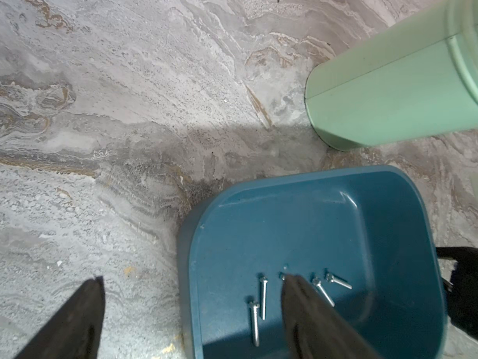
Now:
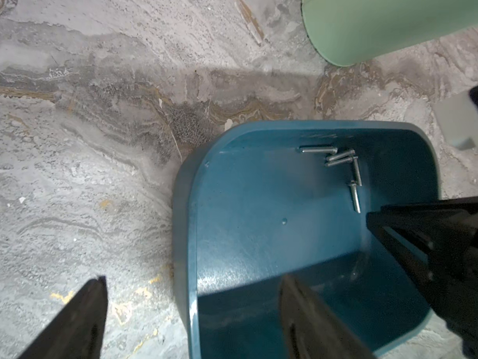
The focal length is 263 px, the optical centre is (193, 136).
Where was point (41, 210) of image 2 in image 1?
[73, 274]
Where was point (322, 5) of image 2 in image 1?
[321, 100]
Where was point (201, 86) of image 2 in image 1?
[217, 166]
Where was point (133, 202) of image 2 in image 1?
[152, 270]
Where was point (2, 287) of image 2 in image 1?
hidden
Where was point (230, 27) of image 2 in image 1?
[242, 115]
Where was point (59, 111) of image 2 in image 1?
[97, 186]
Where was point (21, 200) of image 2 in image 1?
[59, 263]
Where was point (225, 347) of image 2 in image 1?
out of view
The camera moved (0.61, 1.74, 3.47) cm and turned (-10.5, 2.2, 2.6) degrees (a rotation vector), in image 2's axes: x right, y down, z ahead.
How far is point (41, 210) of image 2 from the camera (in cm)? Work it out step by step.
In image 1: (73, 274)
Lens distortion: small, but non-square pixels can throw off triangulation
Depth by eye ≈ 17.0 cm
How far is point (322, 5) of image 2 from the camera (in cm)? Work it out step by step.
In image 1: (321, 100)
Lens distortion: small, but non-square pixels can throw off triangulation
Depth by eye ≈ 23.3 cm
